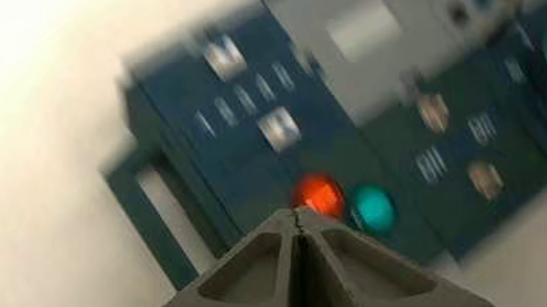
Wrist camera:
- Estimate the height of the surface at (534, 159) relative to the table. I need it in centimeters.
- About 8.6cm.
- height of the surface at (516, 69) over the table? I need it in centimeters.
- About 8.7cm.
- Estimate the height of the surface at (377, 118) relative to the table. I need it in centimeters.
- About 8.7cm.
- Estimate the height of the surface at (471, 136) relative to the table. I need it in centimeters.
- About 8.7cm.
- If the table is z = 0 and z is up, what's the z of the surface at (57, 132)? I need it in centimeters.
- About 0.0cm.
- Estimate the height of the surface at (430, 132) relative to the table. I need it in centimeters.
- About 8.7cm.
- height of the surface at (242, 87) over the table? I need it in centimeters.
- About 8.7cm.
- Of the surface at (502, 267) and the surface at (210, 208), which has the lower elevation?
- The surface at (502, 267).
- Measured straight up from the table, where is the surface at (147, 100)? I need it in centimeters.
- About 8.7cm.
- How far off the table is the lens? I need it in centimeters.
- About 42.4cm.
